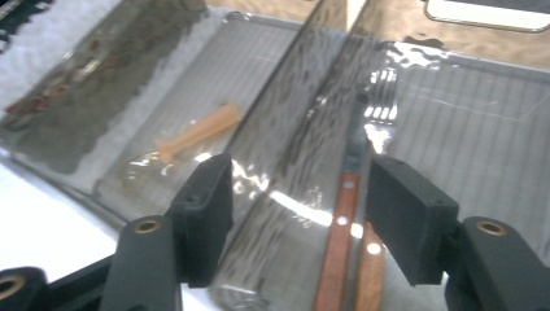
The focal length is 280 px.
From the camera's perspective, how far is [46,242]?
0.25m

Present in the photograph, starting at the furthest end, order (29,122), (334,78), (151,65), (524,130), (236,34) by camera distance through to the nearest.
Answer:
1. (236,34)
2. (151,65)
3. (29,122)
4. (524,130)
5. (334,78)

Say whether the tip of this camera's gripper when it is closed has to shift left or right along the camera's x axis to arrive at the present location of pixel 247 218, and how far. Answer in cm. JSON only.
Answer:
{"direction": "left", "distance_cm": 2.2}

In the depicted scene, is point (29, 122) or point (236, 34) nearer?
point (29, 122)

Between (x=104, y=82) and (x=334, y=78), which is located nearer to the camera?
(x=334, y=78)

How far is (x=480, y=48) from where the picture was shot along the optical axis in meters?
0.24

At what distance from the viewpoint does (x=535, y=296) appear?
47mm

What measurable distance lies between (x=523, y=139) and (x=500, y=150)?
2.0cm

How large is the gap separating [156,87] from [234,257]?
217 mm

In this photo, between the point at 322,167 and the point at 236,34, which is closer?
the point at 322,167

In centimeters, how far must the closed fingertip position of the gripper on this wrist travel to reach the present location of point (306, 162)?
8.8

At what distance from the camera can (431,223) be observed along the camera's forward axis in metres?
0.07

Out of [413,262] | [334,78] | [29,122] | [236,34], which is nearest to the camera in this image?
[413,262]

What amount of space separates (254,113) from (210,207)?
106mm

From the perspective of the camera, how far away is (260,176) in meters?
0.21

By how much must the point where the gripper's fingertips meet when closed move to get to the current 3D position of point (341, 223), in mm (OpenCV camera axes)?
(38, 41, 84)

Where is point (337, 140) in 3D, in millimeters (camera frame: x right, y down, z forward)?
(52, -12, 234)

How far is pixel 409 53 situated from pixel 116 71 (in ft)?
0.87

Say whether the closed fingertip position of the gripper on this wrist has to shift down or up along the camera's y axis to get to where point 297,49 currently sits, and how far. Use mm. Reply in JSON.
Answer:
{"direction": "up", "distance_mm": 80}

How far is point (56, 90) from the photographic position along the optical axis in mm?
238

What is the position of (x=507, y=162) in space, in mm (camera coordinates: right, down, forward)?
(167, 5, 200)

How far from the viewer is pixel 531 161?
0.648 ft

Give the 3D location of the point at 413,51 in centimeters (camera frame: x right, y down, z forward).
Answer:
(12.9, -9.7, 26.0)

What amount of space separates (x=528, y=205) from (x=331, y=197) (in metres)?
0.13

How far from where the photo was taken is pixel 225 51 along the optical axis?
312 millimetres

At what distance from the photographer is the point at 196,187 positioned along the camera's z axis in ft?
0.26

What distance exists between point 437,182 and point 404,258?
149 millimetres
